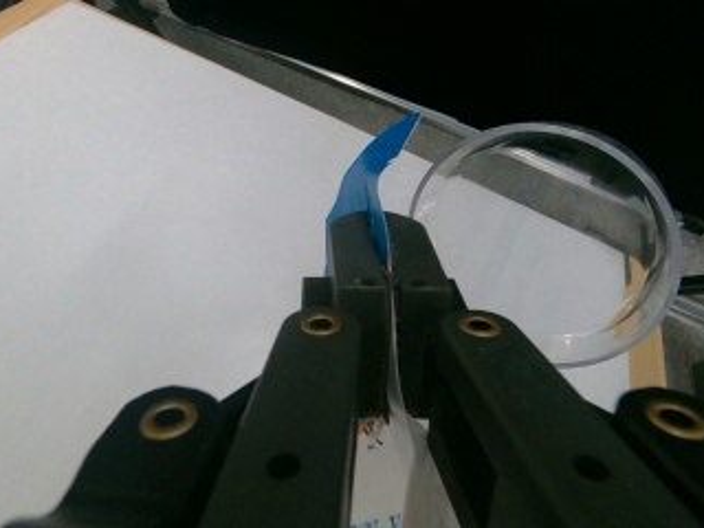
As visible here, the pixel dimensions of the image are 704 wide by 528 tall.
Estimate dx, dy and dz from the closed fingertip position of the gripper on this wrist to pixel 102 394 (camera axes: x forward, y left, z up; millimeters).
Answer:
(115, 128, -61)

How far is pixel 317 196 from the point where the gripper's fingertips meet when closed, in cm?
23.5

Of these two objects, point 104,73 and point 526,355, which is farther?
point 104,73

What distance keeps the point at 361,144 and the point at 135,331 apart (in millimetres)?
227

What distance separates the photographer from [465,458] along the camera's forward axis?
7.2 centimetres

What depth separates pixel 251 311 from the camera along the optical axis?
27.5 cm

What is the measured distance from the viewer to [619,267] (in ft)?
1.283

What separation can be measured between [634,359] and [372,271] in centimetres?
32.4

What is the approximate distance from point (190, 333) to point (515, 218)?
263 millimetres

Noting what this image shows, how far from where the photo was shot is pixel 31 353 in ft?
0.748

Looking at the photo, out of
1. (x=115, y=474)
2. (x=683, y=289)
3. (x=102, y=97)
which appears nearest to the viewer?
(x=115, y=474)

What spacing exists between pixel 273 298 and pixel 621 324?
0.616 ft

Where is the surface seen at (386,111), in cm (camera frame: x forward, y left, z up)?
(148.0, -10.5, 47.3)

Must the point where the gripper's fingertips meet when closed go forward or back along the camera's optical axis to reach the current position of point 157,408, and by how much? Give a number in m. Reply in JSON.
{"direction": "back", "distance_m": 0.050}

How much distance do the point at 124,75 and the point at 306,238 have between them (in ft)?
0.638

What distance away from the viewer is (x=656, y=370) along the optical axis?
34.3cm

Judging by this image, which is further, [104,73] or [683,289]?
[683,289]

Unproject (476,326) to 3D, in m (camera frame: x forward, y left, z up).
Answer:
(0.080, -0.021, -0.010)

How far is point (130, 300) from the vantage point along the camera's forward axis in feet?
0.845

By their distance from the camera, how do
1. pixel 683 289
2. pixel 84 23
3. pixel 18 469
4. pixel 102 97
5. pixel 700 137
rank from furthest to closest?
pixel 683 289 > pixel 700 137 > pixel 84 23 > pixel 102 97 > pixel 18 469

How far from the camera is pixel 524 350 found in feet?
0.237

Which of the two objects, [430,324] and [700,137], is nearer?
[430,324]

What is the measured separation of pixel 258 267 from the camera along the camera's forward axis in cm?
29.2

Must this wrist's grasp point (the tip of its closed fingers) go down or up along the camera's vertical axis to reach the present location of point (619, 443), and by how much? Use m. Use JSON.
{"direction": "down", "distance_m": 0.019}

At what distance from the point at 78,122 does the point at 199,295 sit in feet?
0.522

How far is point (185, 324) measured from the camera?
0.259 m

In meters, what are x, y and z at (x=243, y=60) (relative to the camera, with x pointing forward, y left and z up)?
(1.463, 0.337, 0.629)
